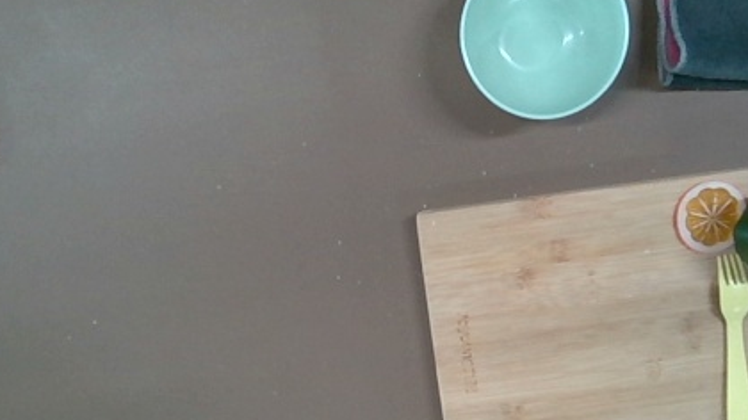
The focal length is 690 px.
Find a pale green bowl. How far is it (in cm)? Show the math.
Position in the image: (544, 29)
Opposite edges: (460, 32), (627, 32)
Apparent size = 627 − 460 = 167 px
True size ≈ 11.9 cm
Depth = focal length × true size ÷ apparent size = 690 × 11.9 ÷ 167 = 49.2 cm
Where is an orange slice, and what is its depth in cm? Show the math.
Position in the image: (709, 210)
Opposite edges: (696, 249), (719, 182)
Apparent size = √((719 − 696)² + (249 − 182)²) = 71 px
True size ≈ 5.6 cm
Depth = focal length × true size ÷ apparent size = 690 × 5.6 ÷ 71 = 54.4 cm
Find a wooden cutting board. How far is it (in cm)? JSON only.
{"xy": [579, 326], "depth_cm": 56.6}
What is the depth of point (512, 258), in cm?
55.5
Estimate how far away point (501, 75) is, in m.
0.524
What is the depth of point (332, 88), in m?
0.544
